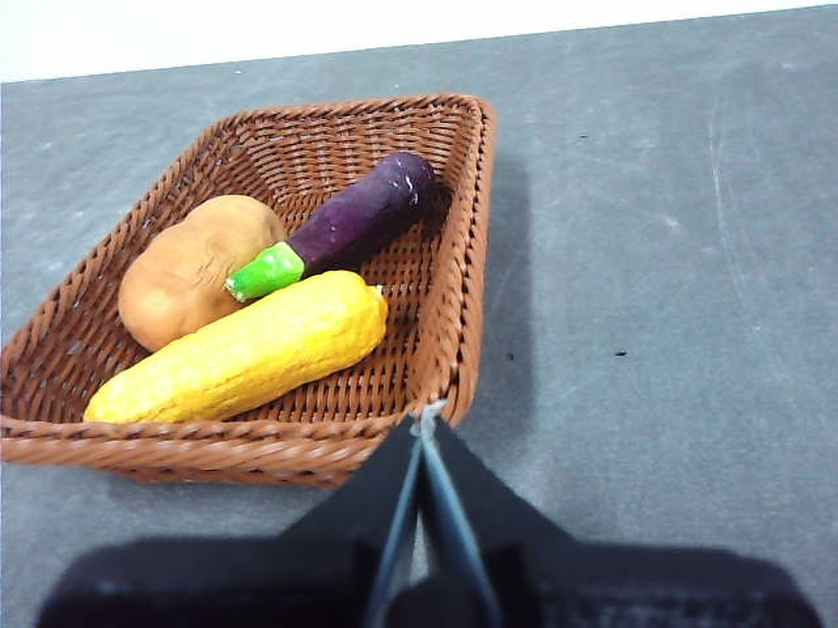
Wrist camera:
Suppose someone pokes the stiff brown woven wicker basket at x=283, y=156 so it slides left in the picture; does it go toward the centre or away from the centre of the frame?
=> away from the centre
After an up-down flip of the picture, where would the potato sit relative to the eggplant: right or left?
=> left
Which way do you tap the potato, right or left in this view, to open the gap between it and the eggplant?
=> left
